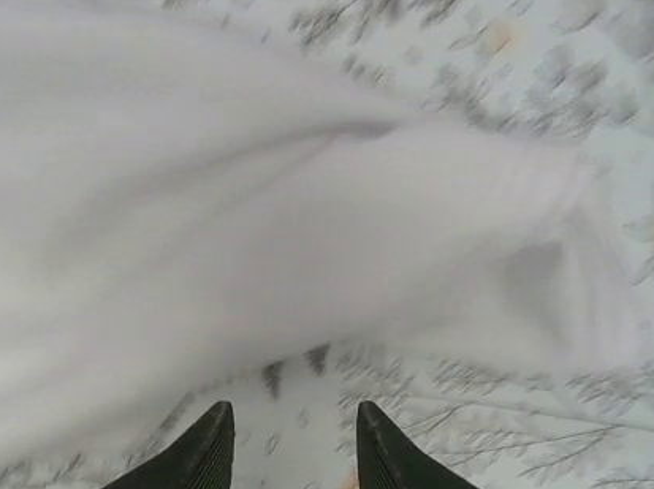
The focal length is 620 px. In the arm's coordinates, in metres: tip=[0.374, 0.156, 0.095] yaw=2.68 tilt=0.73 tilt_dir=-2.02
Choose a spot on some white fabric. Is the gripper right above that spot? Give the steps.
White fabric: at (68, 217)
Going straight down, the gripper lands at: (300, 355)
Error right in the image ≈ -0.083 m
Error up in the image ≈ 0.050 m
Image right, in the arm's axes = (cos(yaw), sin(yaw)) = (cos(2.68), sin(2.68)) = (-0.895, 0.445)
Image up, in the arm's axes = (-sin(yaw), cos(yaw)) = (-0.445, -0.895)
Move = error right × image right + error up × image up = -0.083 × (-0.895, 0.445) + 0.050 × (-0.445, -0.895) = (0.052, -0.082) m
New position = tip + move = (0.374, 0.156) + (0.052, -0.082) = (0.426, 0.074) m
Distance to move = √(0.052² + (-0.082)²) = 0.097 m
Lined up (within 0.02 m)? 0.097 ≥ 0.02, so no
